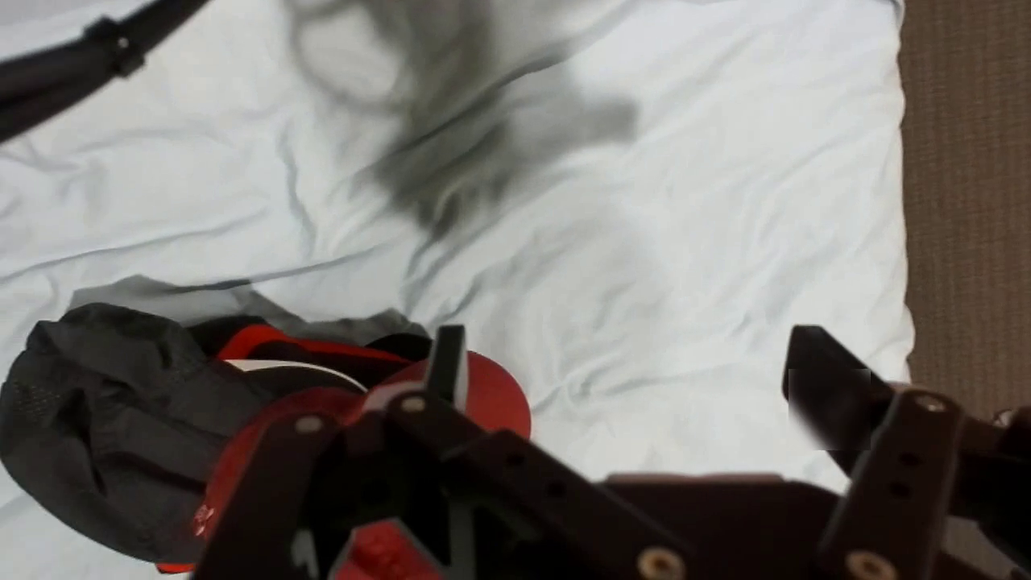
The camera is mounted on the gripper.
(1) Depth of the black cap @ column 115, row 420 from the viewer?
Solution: About 0.373 m.
